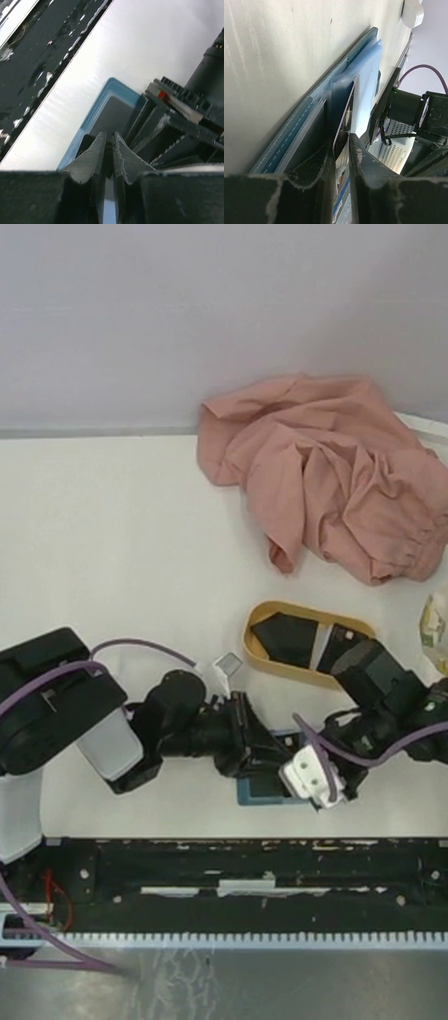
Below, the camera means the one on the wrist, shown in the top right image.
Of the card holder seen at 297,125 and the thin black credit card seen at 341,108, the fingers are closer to the thin black credit card.
